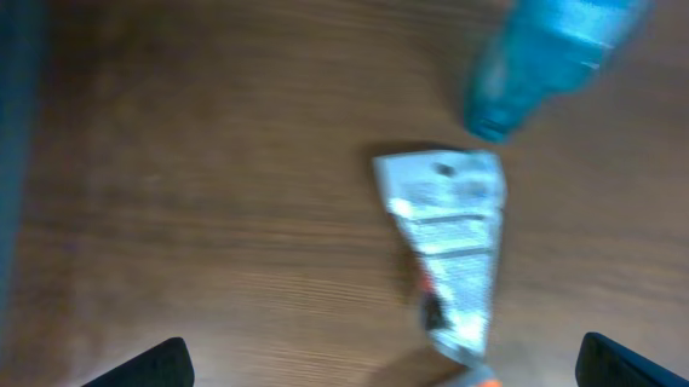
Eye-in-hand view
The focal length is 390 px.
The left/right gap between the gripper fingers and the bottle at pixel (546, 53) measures 2.4 inches right.
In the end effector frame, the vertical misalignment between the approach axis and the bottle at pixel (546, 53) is 2.5 inches up.
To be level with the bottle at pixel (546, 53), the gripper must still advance 3.4 inches.
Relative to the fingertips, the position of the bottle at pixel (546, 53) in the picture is higher.
